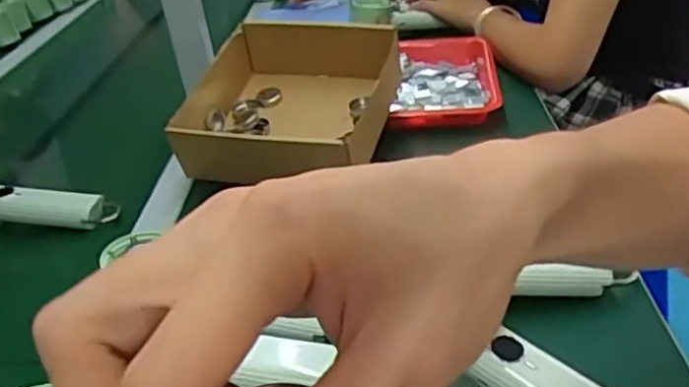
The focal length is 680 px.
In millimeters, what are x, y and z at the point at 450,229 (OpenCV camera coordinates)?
(27, 9, 176)

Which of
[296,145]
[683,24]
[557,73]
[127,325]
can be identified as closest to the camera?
[127,325]

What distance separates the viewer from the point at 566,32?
808 mm

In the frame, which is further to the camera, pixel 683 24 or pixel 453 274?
pixel 683 24

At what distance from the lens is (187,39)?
999 mm

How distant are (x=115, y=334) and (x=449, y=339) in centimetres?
8.1

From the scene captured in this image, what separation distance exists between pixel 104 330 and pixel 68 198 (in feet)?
1.862

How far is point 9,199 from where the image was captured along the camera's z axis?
67.3 centimetres

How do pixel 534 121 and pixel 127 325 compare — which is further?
pixel 534 121

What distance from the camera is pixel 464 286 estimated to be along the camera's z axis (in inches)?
6.87

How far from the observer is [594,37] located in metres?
0.800

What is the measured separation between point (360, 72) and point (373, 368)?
0.666m

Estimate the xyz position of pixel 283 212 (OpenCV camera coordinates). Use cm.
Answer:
(-1.4, 0.4, 15.3)

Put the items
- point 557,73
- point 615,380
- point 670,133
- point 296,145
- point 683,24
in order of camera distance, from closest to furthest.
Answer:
point 670,133 → point 615,380 → point 296,145 → point 557,73 → point 683,24

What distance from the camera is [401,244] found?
166 mm

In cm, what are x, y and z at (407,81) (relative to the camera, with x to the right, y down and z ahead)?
(7.9, -14.1, 85.2)

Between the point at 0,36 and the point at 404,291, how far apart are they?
1349 millimetres

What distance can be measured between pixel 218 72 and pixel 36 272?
0.296 m

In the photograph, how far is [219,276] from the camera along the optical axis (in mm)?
148

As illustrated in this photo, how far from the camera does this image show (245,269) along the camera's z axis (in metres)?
0.147

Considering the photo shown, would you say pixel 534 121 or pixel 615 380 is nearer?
pixel 615 380

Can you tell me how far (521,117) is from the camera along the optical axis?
89.5 centimetres

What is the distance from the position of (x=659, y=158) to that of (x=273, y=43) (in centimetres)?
56.8
